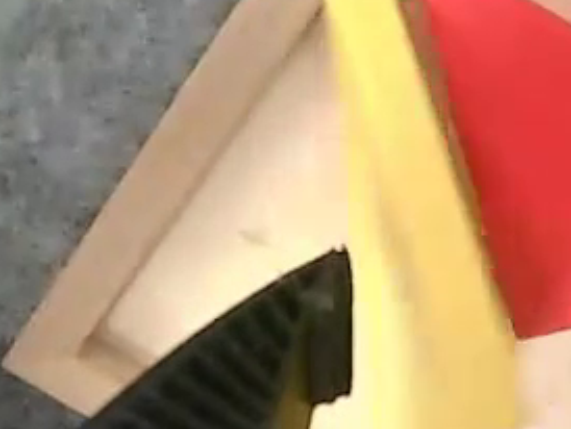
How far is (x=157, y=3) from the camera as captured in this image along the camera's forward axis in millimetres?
155

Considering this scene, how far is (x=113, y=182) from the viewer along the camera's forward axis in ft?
0.558

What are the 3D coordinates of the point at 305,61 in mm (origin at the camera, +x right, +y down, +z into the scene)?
(3, -25, 152)

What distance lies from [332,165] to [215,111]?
0.072ft

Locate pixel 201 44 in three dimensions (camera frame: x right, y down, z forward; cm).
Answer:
(-1.4, -2.8, 15.7)

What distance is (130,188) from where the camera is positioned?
16.1 cm

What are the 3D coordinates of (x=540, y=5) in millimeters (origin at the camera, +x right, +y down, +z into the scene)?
(39, -32, 139)

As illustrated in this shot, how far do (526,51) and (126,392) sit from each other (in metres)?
0.078

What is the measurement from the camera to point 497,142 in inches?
5.85

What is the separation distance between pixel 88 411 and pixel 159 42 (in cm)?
6.8

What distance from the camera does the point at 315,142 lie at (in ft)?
0.521

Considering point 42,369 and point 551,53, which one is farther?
point 42,369

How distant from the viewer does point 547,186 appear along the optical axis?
150 millimetres

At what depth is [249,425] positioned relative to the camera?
97 mm

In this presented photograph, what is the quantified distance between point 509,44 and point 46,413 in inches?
4.55

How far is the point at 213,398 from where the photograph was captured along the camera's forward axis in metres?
0.101

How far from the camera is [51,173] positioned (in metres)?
0.172

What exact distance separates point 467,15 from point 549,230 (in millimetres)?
39

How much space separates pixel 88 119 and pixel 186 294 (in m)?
0.036

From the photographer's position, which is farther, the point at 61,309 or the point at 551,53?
the point at 61,309
